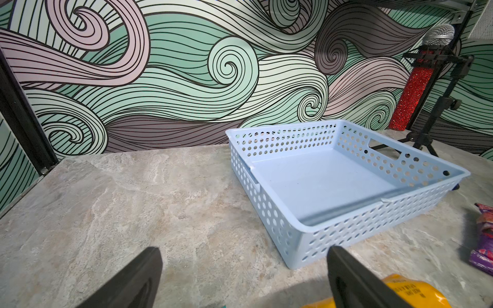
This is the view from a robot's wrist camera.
In a horizontally flipped, selfie-style version of this photo, is the light blue basket @ <327, 190> on the left or right? Return JSON.
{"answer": "left"}
After a horizontal flip (left swapped with right), which half of the image would the part of the yellow bag @ <418, 293> be in, right or left? Return JSON.
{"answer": "left"}
